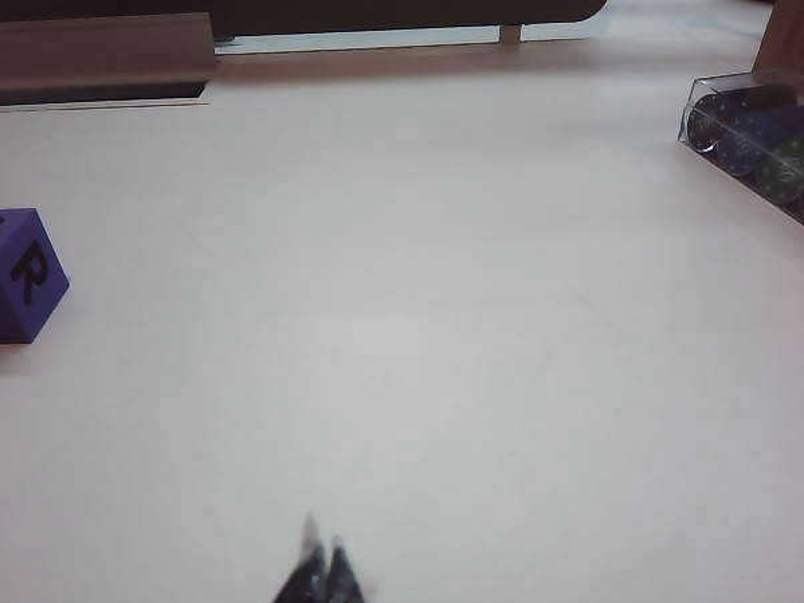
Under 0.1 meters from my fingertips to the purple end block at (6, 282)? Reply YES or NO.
NO
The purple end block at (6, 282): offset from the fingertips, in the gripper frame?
left: 0.175 meters, down: 0.056 meters, forward: 0.193 meters
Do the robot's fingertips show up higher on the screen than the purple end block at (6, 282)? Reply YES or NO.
NO
